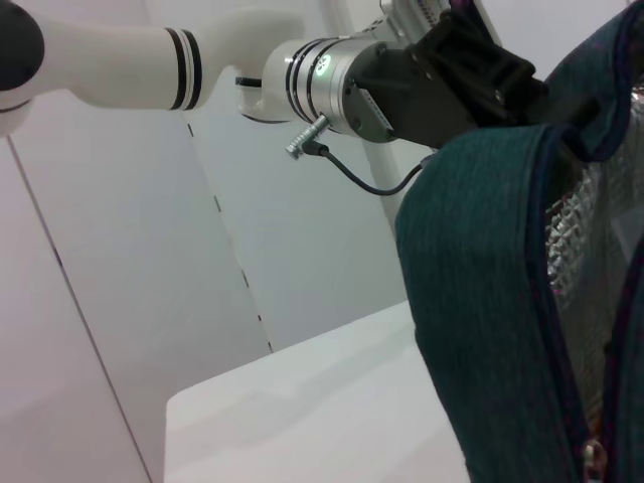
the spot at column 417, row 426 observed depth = 46.8 centimeters.
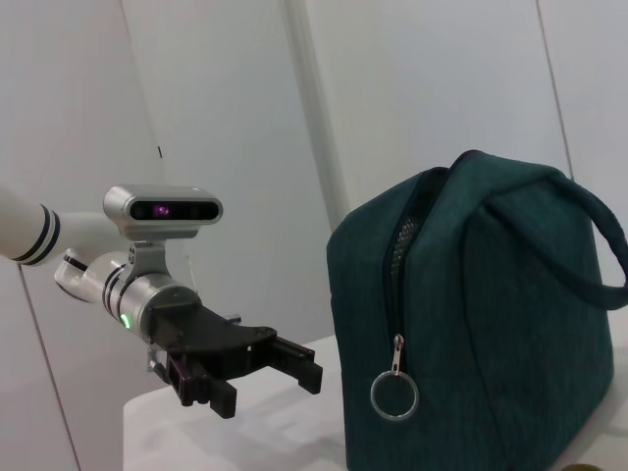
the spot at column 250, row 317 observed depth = 148.9 centimeters.
